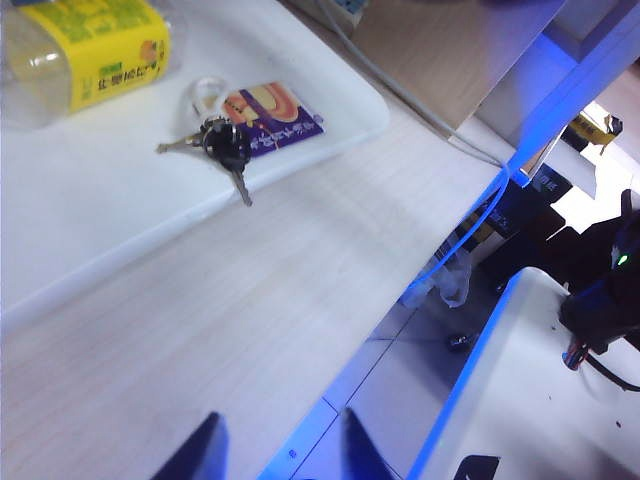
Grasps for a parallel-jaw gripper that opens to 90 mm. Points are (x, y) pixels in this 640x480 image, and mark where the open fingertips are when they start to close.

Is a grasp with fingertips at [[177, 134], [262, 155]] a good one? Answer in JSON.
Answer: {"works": true}

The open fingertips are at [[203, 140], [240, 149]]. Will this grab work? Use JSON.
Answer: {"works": false, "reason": "too_narrow"}

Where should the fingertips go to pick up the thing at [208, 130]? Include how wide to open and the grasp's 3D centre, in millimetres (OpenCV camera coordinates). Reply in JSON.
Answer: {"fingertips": [[167, 136], [271, 160]], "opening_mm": 79, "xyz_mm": [-81, -70, 346]}

